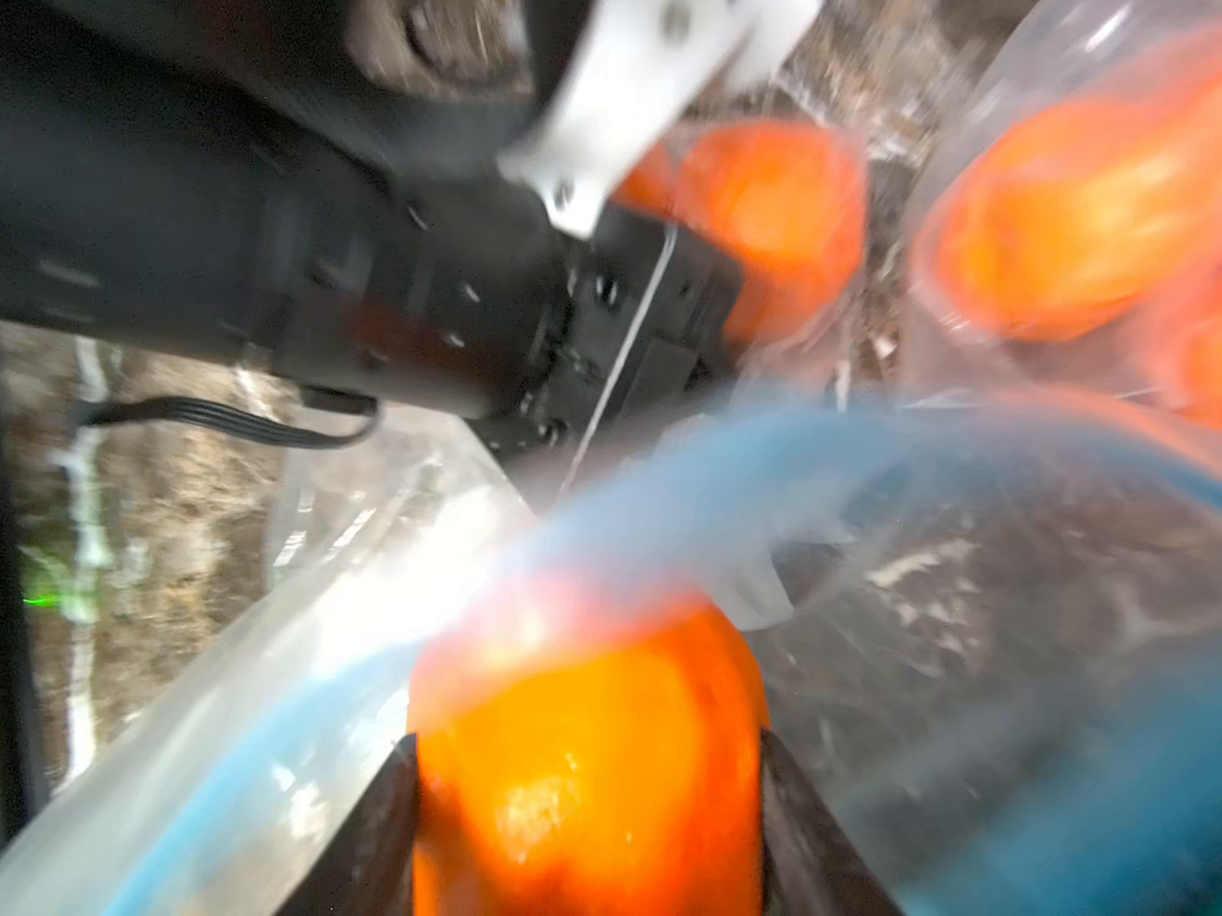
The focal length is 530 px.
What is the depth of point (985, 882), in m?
0.163
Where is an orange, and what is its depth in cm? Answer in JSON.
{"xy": [588, 777], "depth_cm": 7.2}
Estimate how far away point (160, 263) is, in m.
0.077
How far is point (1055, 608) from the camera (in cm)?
18.3
